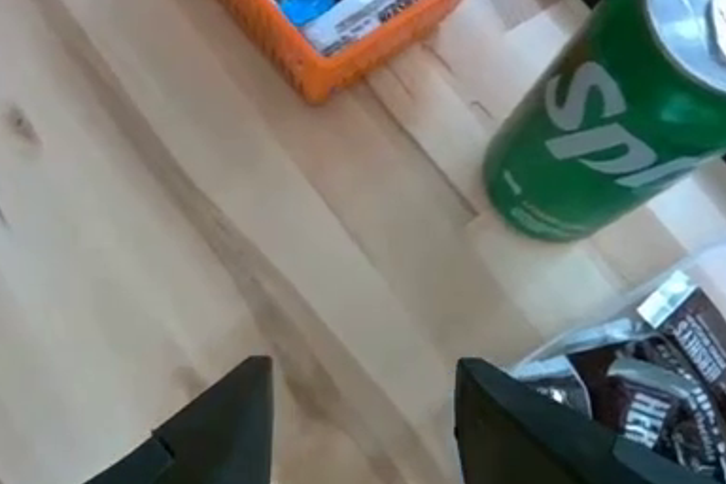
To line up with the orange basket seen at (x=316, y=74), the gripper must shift left.
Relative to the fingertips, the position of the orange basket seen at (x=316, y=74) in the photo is higher.
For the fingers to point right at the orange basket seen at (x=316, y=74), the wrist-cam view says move up.
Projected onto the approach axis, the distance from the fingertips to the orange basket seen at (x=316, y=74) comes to 17 cm.
